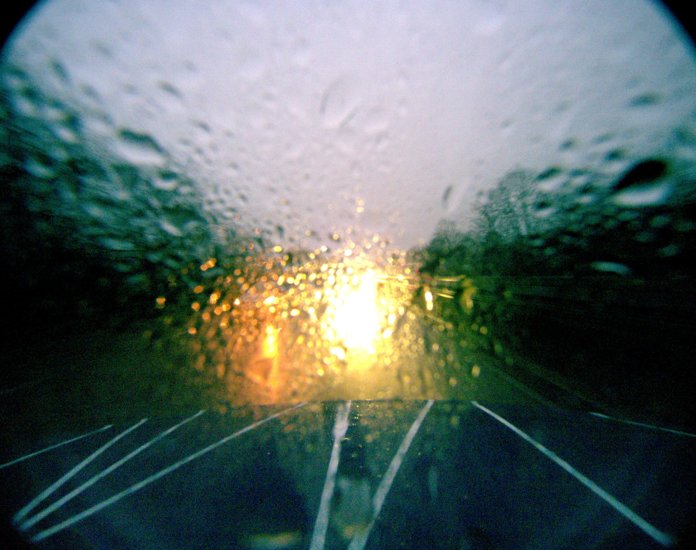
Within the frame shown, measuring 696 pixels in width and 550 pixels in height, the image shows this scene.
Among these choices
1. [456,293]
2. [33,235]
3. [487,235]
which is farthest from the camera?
[487,235]

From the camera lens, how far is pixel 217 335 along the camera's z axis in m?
7.56

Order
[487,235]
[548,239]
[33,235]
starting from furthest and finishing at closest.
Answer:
1. [487,235]
2. [548,239]
3. [33,235]

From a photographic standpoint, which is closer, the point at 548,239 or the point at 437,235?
the point at 548,239

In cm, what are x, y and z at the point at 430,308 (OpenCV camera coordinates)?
(340, 132, 1030)

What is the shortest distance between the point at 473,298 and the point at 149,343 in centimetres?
962

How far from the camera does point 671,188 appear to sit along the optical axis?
15.1m

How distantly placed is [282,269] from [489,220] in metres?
35.3

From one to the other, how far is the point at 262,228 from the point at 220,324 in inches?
1152

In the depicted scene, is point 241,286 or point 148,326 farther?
point 241,286

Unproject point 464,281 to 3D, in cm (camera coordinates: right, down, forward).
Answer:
(399, 14, 846)

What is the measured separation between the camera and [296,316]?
35.0ft

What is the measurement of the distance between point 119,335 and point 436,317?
1109 cm

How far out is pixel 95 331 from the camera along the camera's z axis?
9100mm

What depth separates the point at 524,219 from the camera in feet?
108

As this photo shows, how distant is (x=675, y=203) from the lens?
15.1 m

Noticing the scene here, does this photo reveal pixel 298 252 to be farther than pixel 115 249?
Yes

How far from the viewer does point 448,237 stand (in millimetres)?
58460

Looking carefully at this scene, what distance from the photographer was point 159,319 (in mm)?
11791

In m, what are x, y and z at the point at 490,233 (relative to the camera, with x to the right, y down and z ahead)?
(21.47, -6.74, 37.02)

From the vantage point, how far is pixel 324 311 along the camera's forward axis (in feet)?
38.0

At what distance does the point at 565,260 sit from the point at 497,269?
1076 centimetres

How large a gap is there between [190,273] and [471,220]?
1633 inches
